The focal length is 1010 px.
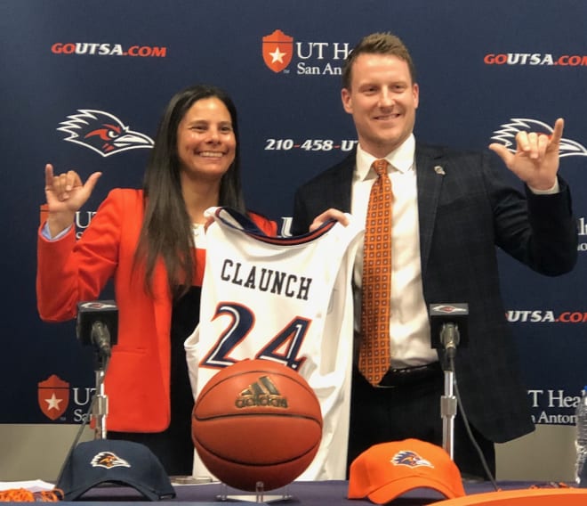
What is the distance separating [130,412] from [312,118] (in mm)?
1479

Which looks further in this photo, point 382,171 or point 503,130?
point 503,130

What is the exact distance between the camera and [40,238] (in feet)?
10.8

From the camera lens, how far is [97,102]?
423cm

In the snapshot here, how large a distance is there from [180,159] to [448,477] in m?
1.86

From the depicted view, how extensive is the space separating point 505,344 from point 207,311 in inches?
38.5

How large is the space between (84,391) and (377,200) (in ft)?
5.40

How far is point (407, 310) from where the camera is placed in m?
3.30

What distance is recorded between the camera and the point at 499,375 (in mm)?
3279

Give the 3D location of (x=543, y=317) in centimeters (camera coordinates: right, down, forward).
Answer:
(105, 27, 425)

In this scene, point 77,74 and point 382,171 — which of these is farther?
point 77,74

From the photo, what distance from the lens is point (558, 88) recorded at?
4234 millimetres

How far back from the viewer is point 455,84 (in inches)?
167

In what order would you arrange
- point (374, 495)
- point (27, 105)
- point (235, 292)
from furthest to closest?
point (27, 105), point (235, 292), point (374, 495)

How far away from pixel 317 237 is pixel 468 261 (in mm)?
503

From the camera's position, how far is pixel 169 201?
3.59m

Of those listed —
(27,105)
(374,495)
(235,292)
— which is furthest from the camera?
(27,105)

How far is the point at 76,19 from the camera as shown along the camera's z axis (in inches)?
166

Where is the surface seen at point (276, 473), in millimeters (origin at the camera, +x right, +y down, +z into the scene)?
(-35, 443, 2037)

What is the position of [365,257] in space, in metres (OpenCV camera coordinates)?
(0.24, 0.02, 3.34)

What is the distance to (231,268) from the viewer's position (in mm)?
3330

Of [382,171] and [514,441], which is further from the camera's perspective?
[514,441]

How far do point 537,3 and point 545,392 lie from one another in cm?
162
